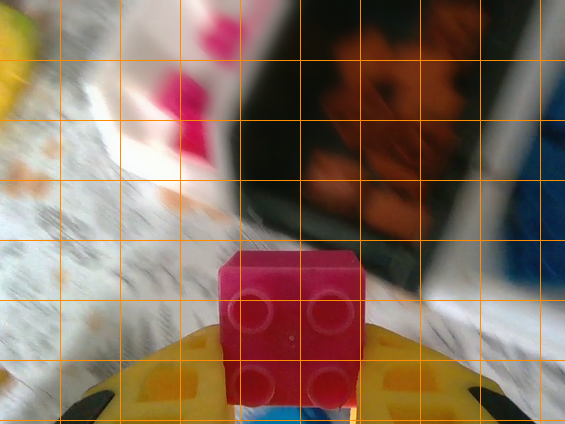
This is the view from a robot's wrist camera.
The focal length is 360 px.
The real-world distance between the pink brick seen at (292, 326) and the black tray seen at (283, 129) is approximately 15.9 cm.
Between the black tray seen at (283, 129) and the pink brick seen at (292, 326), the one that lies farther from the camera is the black tray.
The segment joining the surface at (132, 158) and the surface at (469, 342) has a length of 24.8 cm.
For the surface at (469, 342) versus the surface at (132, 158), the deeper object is the surface at (132, 158).
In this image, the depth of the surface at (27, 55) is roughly 38.3 cm.
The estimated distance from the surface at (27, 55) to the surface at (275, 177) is 34.5 cm.
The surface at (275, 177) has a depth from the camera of 22.7 cm.
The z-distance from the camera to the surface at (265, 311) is 7.6 cm.
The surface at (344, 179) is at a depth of 21.7 cm.
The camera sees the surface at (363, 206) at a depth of 20.9 cm.
